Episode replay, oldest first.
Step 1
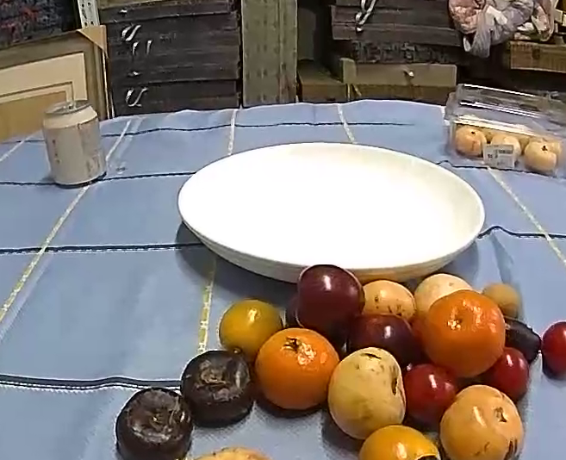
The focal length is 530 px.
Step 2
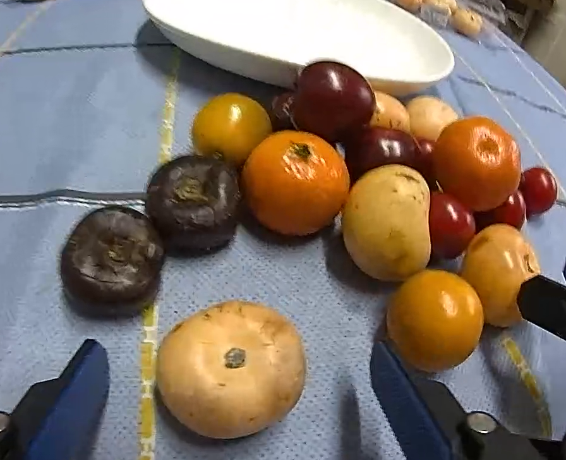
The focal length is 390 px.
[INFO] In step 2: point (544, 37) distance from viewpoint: 1.3 m
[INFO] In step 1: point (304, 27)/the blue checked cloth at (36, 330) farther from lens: point (304, 27)
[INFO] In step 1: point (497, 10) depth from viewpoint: 1.3 m
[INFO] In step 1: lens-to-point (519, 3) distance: 1.3 m
